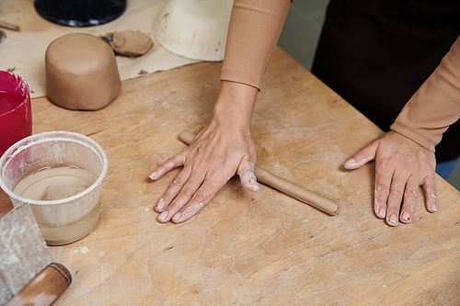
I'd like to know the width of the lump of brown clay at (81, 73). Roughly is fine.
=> 12 centimeters
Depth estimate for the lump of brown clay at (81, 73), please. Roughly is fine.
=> 74 centimeters
